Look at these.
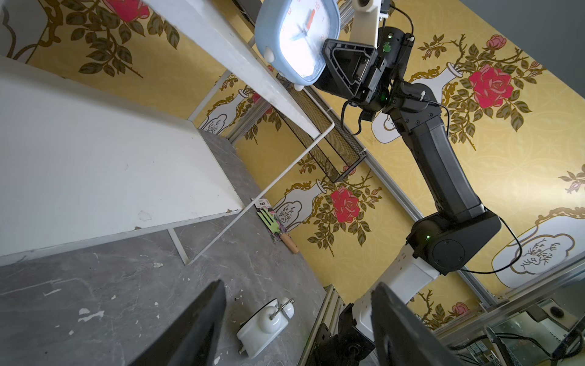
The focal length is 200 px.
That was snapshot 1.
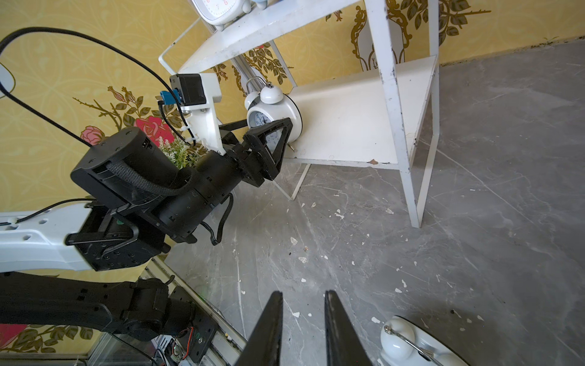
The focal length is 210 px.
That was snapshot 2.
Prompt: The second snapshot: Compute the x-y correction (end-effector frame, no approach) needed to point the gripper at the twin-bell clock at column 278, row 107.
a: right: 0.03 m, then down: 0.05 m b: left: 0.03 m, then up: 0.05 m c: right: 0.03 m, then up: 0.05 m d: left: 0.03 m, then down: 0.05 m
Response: b

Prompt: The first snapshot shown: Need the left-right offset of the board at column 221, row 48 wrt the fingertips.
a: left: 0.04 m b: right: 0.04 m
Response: a

